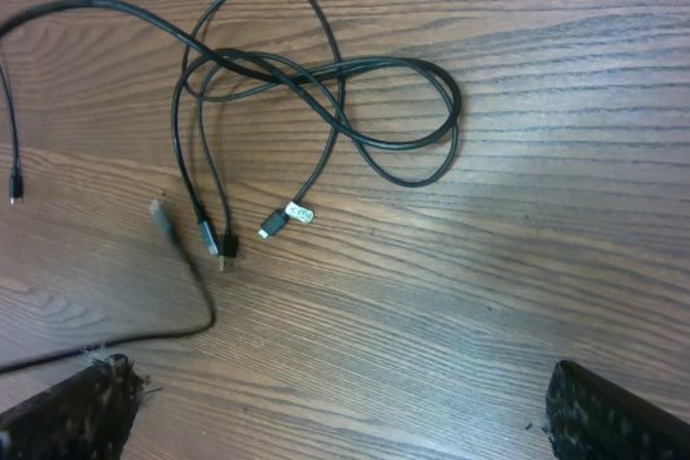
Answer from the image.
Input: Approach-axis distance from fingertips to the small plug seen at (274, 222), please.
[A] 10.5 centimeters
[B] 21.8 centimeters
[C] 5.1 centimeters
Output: B
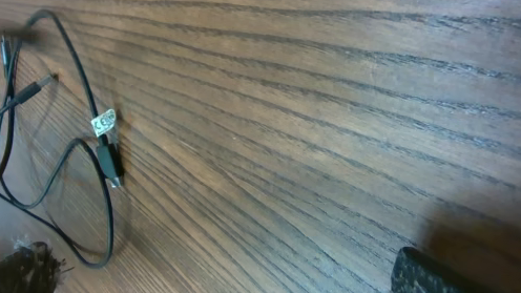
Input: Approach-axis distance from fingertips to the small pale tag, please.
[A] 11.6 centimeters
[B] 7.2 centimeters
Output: A
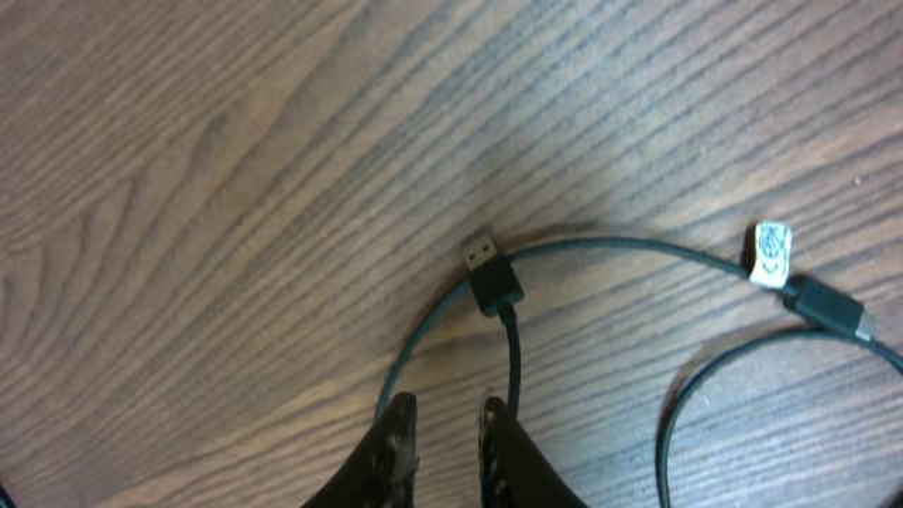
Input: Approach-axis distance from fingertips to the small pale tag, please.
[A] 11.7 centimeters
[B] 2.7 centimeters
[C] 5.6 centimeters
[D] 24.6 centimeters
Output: C
